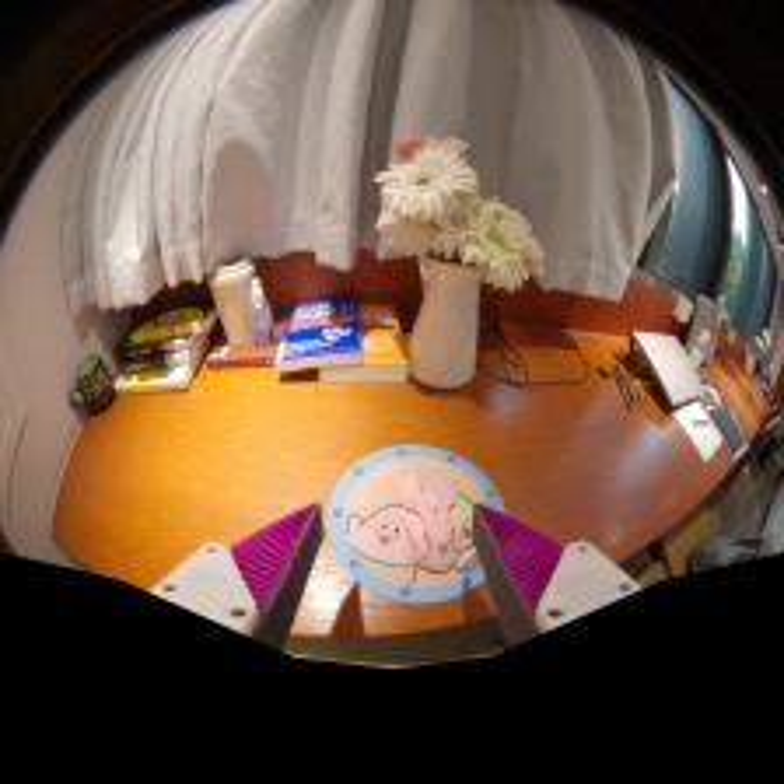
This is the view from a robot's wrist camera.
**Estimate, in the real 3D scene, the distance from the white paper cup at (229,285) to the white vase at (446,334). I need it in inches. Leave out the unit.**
14.8

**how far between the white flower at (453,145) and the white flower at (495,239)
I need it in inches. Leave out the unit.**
5.9

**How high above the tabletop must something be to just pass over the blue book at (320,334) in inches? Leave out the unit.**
2.4

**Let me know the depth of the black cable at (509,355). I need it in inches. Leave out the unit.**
24.4

